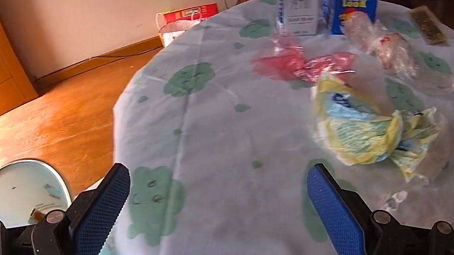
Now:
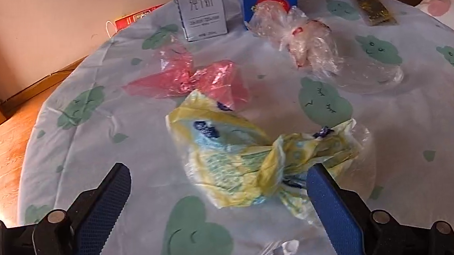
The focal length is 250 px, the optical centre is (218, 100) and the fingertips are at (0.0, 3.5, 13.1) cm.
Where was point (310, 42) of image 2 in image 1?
[395, 50]
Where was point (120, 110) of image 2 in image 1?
[234, 85]
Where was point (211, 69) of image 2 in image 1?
[330, 58]
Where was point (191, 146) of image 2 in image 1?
[320, 116]
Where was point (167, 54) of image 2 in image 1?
[280, 42]
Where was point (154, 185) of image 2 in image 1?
[285, 149]
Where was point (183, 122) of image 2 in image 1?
[324, 94]
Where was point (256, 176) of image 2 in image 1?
[382, 137]
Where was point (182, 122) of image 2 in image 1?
[324, 94]
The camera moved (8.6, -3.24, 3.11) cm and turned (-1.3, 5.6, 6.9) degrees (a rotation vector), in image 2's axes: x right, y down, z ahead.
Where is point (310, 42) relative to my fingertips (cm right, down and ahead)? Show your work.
In image 1: (395, 50)
Lens distortion: too large to triangulate
Depth by eye ≈ 21.3 cm
Right of the camera ≈ 8.4 cm
Down from the camera ≈ -5.2 cm
Offset = (right, down, depth) - fingertips = (8.4, -5.2, 21.3) - (0.0, 3.5, 13.1) = (8.4, -8.7, 8.2) cm
Would closing now pinch that exact spot? no
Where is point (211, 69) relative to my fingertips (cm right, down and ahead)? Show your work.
In image 1: (330, 58)
Lens distortion: too large to triangulate
Depth by eye ≈ 19.8 cm
Right of the camera = (x - centre x) · depth / focal length = (211 - 218) · 19.8 / 250 = -0.6 cm
Down from the camera = (y - centre y) · depth / focal length = (69 - 100) · 19.8 / 250 = -2.5 cm
Offset = (right, down, depth) - fingertips = (-0.6, -2.5, 19.8) - (0.0, 3.5, 13.1) = (-0.6, -6.0, 6.7) cm
Would closing now pinch that exact spot? no
